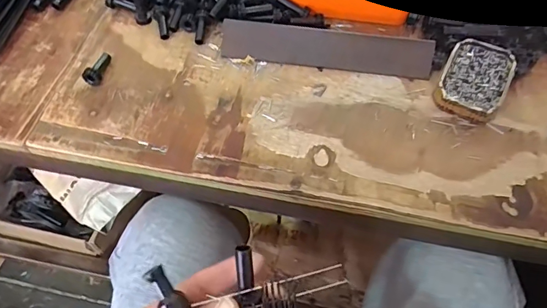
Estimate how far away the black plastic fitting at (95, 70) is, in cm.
44.2
